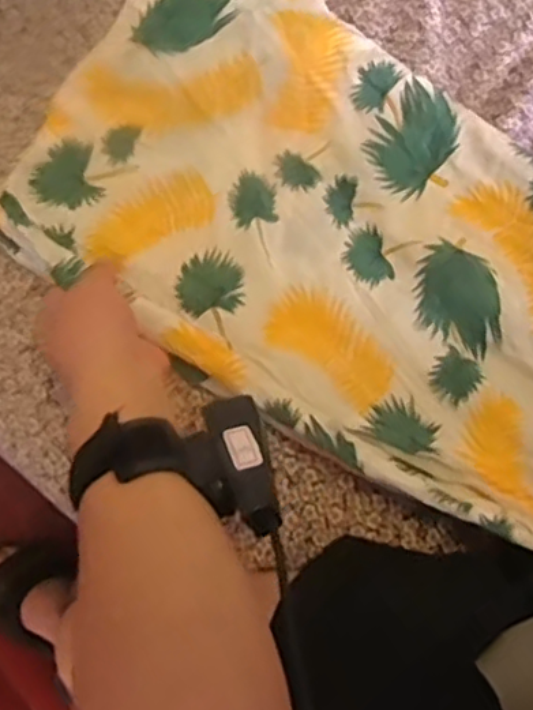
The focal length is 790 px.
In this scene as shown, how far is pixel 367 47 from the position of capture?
1.801ft

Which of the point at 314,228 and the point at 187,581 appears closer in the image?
the point at 187,581

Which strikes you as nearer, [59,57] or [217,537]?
[217,537]

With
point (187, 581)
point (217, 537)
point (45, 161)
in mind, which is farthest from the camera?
point (45, 161)

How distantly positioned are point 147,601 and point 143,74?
0.384 metres

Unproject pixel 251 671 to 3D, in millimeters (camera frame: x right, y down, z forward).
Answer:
(-5, 123, 331)

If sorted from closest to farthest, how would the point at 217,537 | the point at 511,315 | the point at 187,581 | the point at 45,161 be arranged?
the point at 187,581, the point at 217,537, the point at 511,315, the point at 45,161

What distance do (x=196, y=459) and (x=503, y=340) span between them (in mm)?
228

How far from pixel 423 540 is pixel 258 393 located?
0.152m

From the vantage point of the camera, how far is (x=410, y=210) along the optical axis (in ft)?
1.821

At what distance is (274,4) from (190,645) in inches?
17.11

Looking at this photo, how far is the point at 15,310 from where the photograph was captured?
584mm

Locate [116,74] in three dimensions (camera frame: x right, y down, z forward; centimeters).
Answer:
(-11.0, -20.7, 56.6)

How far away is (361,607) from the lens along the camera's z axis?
515 mm

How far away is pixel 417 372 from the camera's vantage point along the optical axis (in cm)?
51.9

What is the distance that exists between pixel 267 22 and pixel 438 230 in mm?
194

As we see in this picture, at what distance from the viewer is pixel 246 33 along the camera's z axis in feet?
1.799

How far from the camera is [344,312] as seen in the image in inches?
21.17

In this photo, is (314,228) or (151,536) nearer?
(151,536)

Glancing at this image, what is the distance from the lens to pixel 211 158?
57.7cm

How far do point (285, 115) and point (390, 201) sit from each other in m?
0.101

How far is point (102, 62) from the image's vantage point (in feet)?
1.873

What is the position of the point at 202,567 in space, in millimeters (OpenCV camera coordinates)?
(-27, 90, 356)
